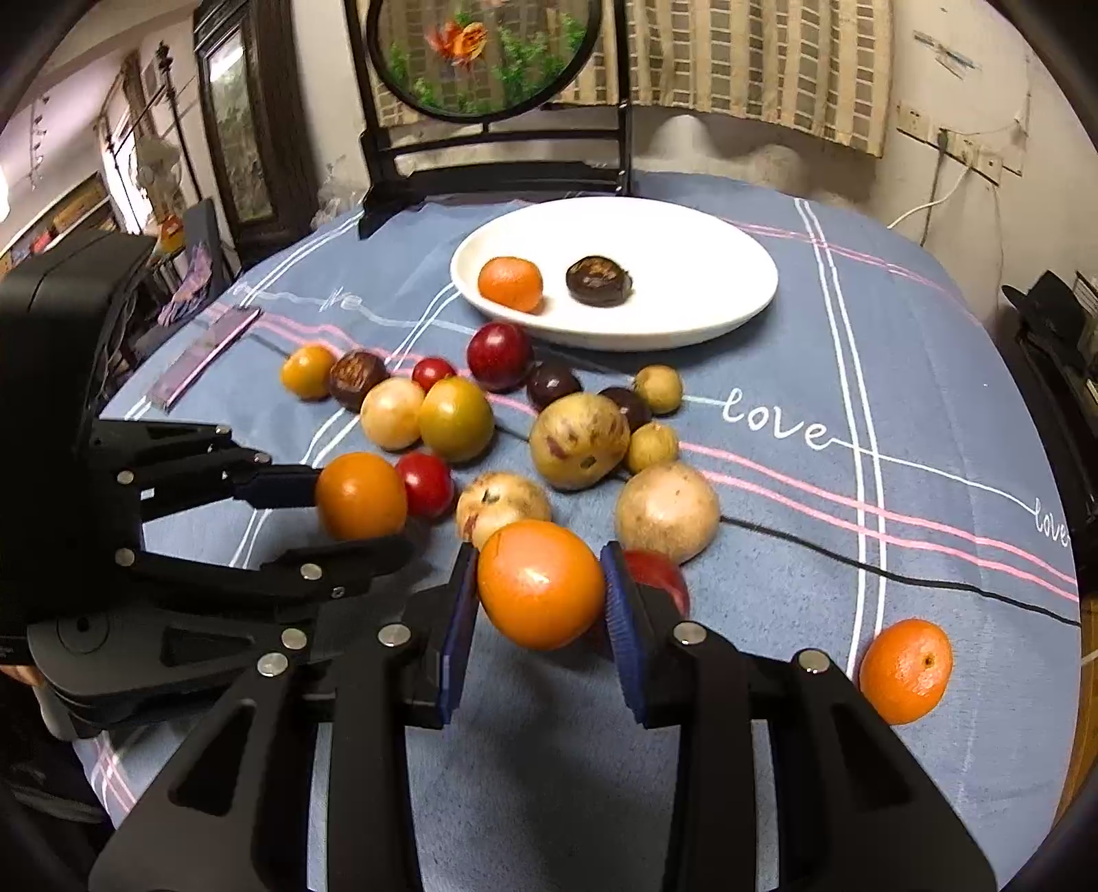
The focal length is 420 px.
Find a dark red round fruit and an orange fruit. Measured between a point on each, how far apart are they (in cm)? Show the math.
Dark red round fruit: pixel (501, 354), depth ≈ 23.0 cm
Orange fruit: pixel (539, 577), depth ≈ 10.1 cm
Difference in the image plane ≈ 8.7 cm
Depth difference = 23.0 - 10.1 = 12.9 cm
Distance = √(difference in the image plane² + depth difference²) = √(8.7² + 12.9²) = 15.6 cm
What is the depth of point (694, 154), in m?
0.821
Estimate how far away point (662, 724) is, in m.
0.065
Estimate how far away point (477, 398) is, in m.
0.203
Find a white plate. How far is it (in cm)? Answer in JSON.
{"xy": [703, 276], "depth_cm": 31.1}
